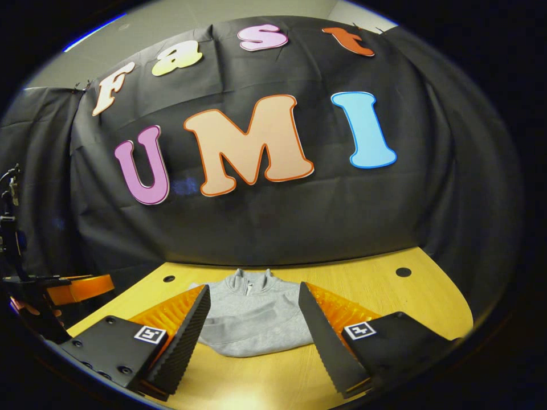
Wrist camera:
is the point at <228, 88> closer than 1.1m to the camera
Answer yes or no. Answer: Yes.
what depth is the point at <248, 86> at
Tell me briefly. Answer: From the lens, the point at <248, 86> is about 0.505m away.
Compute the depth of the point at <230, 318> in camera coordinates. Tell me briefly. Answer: The depth of the point at <230, 318> is 0.351m.
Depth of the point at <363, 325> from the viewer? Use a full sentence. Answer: The z-distance from the camera to the point at <363, 325> is 0.066m.
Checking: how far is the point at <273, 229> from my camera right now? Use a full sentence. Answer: The estimated depth of the point at <273, 229> from the camera is 0.594m.
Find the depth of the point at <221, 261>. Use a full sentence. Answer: The photo places the point at <221, 261> at a depth of 0.638m.
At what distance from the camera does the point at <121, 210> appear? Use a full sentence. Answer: The estimated depth of the point at <121, 210> from the camera is 0.562m.
